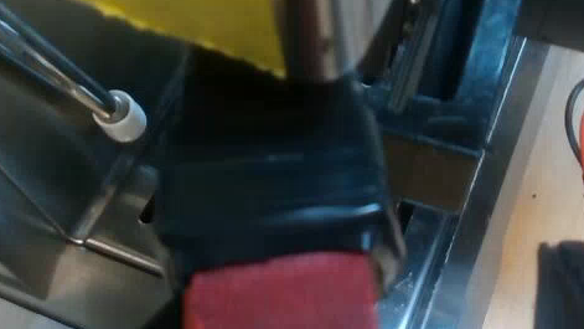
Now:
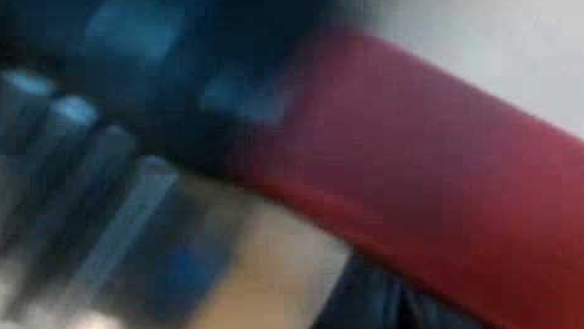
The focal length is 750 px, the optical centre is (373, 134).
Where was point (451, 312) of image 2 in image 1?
on the gripper
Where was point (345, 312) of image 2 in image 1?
on the gripper
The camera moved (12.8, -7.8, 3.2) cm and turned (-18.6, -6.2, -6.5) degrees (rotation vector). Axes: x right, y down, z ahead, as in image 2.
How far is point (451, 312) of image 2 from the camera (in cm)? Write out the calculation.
Same point in image 1: it moves with the camera, so can't triangulate
Depth ≈ 9.2 cm
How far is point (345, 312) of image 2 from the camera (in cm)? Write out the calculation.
Same point in image 1: it moves with the camera, so can't triangulate
Depth ≈ 9.3 cm
